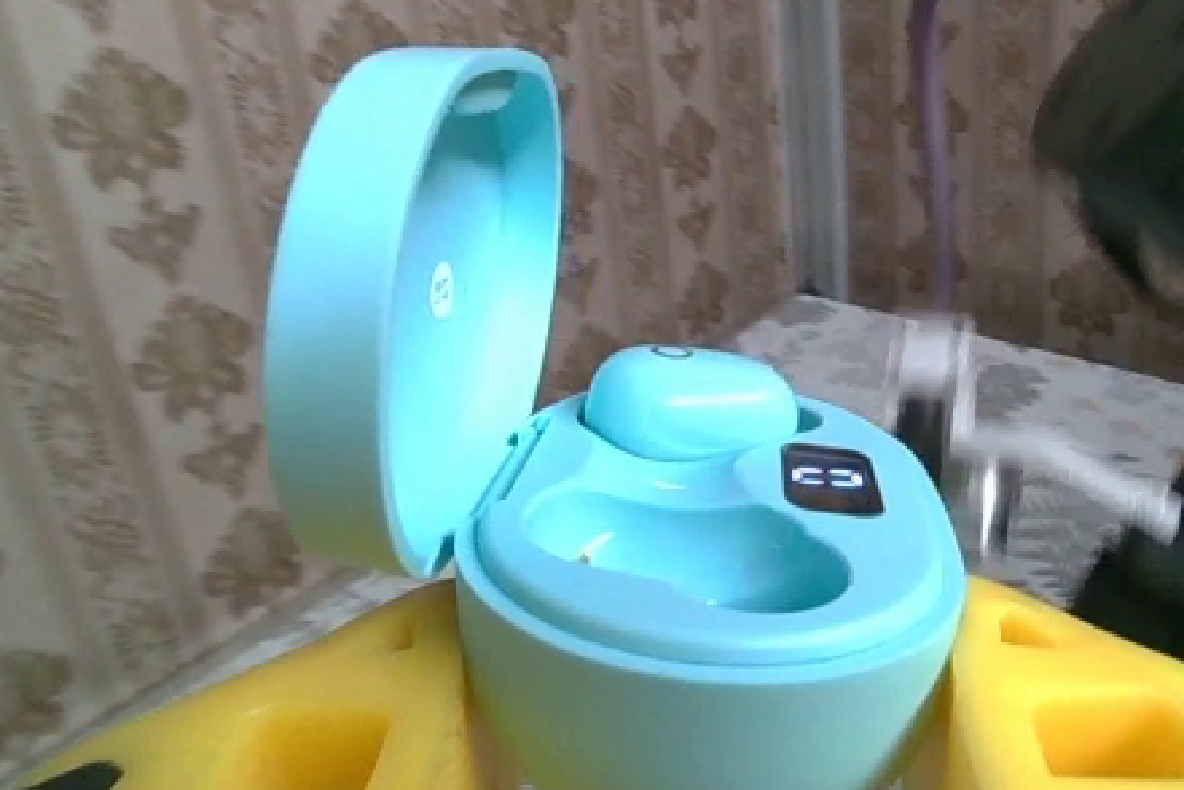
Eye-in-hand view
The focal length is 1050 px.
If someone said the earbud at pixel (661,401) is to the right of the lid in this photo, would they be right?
yes
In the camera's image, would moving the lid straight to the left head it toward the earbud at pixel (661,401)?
no
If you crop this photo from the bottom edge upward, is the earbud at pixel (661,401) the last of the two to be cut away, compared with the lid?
no
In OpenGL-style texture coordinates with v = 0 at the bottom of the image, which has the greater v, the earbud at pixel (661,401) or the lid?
the lid
